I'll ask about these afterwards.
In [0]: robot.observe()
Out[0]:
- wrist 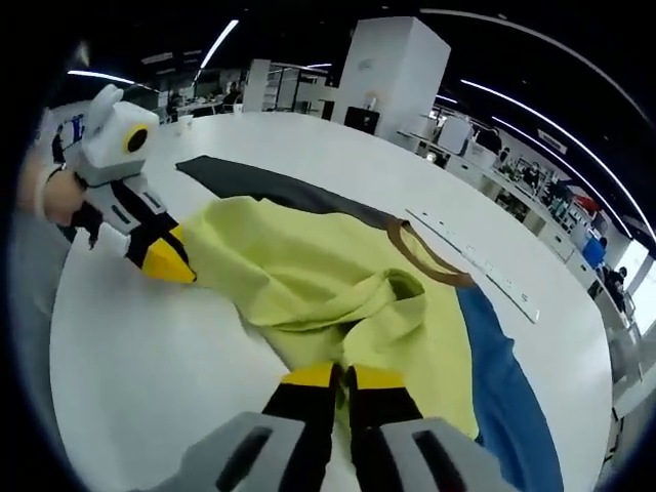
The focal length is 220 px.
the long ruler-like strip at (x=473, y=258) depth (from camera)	0.299 m
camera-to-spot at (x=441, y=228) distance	0.346 m
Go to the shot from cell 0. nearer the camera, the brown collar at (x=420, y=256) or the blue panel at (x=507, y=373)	The blue panel
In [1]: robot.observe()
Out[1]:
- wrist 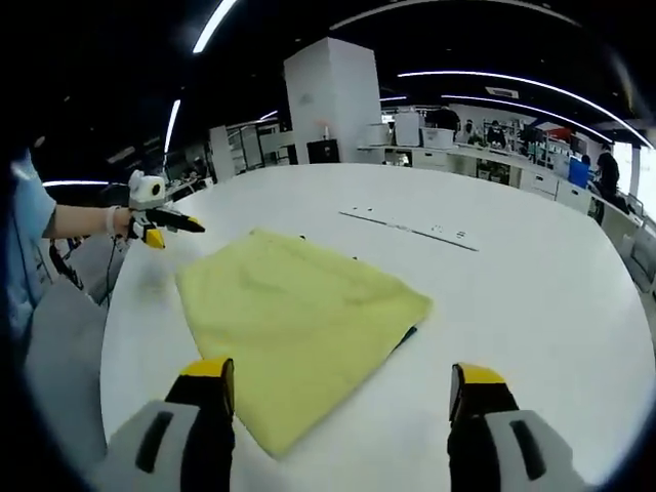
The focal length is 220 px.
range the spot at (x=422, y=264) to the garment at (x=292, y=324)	0.181 m
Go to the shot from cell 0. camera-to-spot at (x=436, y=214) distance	0.385 m
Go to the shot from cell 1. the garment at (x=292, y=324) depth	0.208 m
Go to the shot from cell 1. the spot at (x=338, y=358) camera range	0.168 m
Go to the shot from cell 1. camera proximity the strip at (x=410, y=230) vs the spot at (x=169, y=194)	The strip at (x=410, y=230)
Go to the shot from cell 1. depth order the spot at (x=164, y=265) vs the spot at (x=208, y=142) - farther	The spot at (x=208, y=142)
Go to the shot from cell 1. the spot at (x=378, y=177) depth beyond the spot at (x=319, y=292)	0.488 m
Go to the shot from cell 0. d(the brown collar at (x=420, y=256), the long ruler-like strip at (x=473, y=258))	0.122 m
